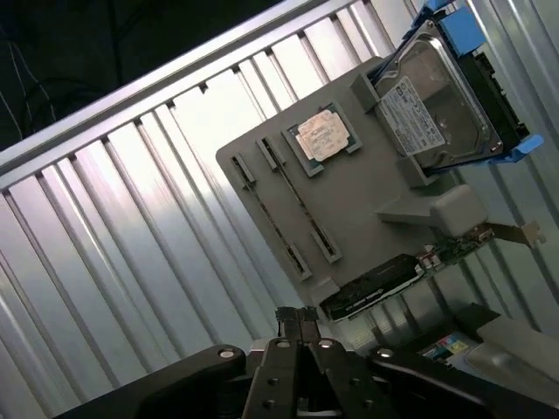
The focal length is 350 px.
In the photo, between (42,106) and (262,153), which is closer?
(262,153)

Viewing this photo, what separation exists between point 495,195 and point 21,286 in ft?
1.742

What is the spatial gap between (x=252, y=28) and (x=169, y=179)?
185 millimetres

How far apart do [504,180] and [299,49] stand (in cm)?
26.8

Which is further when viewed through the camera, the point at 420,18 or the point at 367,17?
the point at 367,17

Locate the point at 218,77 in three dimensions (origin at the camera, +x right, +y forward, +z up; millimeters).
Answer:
(-64, 367, 147)

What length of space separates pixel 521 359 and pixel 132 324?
1.188 feet

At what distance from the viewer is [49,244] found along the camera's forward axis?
0.366 meters

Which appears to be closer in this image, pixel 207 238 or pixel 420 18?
pixel 420 18

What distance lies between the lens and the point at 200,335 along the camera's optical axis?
37.0 centimetres

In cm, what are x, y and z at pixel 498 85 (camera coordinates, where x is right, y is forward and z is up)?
(14.1, 21.8, 8.3)

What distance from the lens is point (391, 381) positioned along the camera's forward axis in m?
0.098

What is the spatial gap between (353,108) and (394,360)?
12.10 inches

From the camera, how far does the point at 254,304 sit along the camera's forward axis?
371 millimetres

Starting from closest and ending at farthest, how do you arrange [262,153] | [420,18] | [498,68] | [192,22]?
1. [420,18]
2. [262,153]
3. [498,68]
4. [192,22]

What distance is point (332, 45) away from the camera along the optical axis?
369 millimetres

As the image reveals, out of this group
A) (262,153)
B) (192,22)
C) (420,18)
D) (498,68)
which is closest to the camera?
(420,18)

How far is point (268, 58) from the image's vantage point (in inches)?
14.53

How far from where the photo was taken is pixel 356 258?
0.363m

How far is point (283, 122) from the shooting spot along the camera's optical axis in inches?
14.20

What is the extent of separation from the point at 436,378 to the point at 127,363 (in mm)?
366

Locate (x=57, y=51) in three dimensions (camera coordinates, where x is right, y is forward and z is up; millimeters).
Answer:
(-758, 1164, 558)

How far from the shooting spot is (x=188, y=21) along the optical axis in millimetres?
1138
